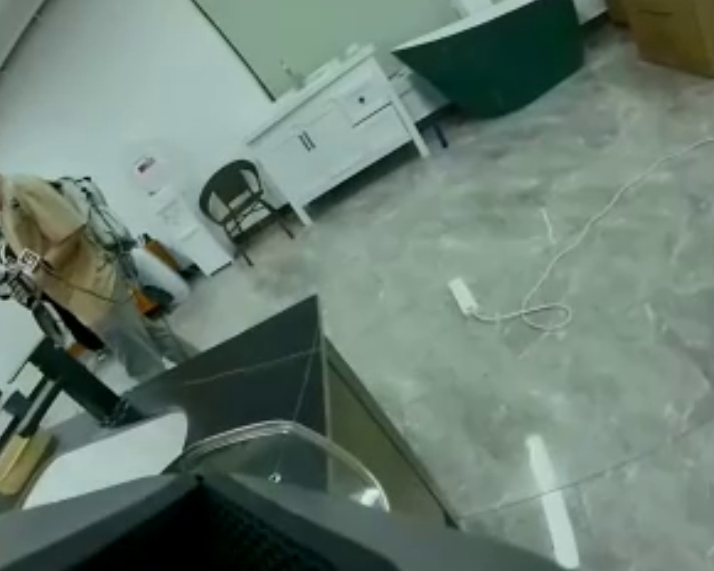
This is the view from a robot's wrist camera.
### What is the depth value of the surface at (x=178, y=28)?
230 centimeters

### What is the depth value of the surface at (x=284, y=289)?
221 centimeters

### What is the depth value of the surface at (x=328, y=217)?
264 centimeters

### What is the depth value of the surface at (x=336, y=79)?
222 centimeters

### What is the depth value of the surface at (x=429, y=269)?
169 centimeters

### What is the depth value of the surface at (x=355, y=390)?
53 centimeters

